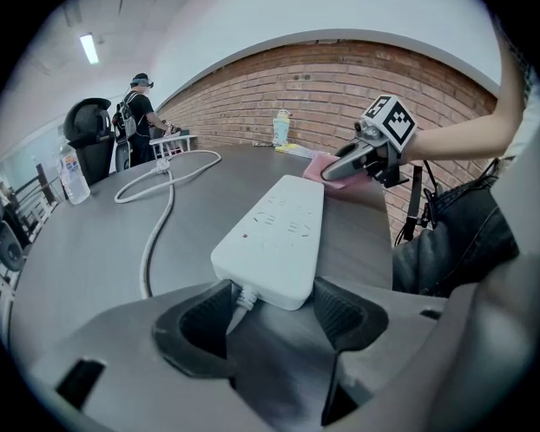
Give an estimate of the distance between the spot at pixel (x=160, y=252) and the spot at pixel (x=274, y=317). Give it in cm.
Around 14.1 cm.

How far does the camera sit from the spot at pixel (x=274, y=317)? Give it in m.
Around 0.089 m.

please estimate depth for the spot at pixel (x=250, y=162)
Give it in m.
Around 0.422 m.

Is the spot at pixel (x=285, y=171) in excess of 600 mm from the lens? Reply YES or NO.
NO.

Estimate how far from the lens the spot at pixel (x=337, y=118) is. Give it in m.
Around 0.561 m.

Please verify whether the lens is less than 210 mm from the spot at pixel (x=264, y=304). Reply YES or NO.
YES.

